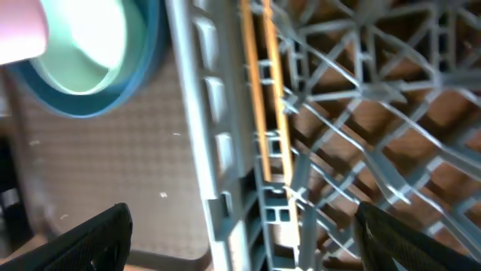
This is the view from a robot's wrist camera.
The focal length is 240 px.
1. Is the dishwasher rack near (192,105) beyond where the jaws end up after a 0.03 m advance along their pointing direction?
Yes.
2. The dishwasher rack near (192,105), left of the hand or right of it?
The answer is left.
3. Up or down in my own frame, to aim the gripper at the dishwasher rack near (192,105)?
Move up.
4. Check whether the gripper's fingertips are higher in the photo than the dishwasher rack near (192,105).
No.
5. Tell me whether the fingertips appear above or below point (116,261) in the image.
In the image, the fingertips are above point (116,261).
